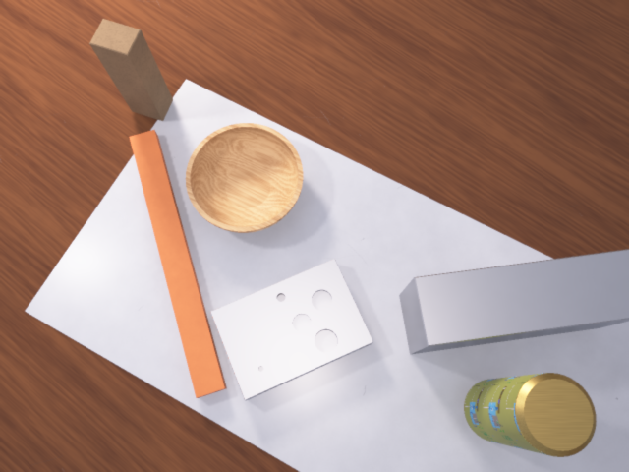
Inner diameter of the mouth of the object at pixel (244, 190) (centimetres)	10.2 centimetres
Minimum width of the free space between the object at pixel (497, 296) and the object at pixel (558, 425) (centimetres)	3.1 centimetres
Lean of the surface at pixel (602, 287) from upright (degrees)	90°
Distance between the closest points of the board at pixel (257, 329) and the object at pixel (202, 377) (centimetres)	0.6 centimetres
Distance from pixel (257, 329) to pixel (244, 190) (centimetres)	14.3 centimetres
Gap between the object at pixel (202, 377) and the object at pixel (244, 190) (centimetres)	2.1 centimetres
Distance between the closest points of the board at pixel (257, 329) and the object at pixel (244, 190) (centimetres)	5.1 centimetres
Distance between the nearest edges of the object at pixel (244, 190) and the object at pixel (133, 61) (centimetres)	6.2 centimetres
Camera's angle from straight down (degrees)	17°
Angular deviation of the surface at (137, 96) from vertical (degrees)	0°
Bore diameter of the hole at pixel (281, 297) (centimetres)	0.8 centimetres
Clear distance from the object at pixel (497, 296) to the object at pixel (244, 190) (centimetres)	12.7 centimetres
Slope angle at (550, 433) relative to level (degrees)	0°
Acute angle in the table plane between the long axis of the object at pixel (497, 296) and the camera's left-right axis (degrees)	8°
